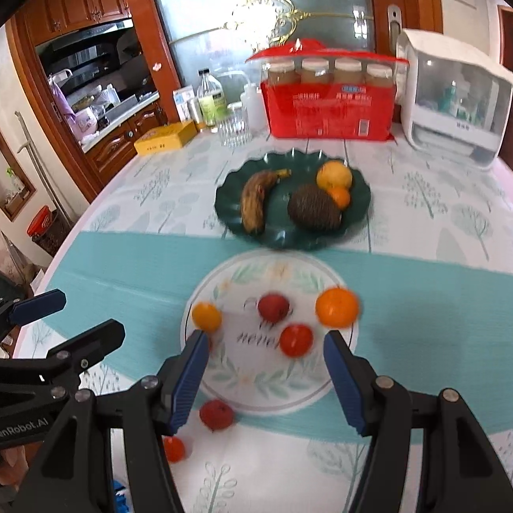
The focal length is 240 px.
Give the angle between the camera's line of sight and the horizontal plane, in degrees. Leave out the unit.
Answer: 51
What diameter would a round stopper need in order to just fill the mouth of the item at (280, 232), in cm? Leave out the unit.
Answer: 23
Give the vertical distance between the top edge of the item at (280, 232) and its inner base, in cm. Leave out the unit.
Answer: 2
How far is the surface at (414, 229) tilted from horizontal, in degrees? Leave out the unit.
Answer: 0
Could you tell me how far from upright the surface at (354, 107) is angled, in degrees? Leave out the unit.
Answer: 6
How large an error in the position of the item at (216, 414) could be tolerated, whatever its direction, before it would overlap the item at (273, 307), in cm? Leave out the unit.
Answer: 10
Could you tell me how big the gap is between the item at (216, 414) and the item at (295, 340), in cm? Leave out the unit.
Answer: 8
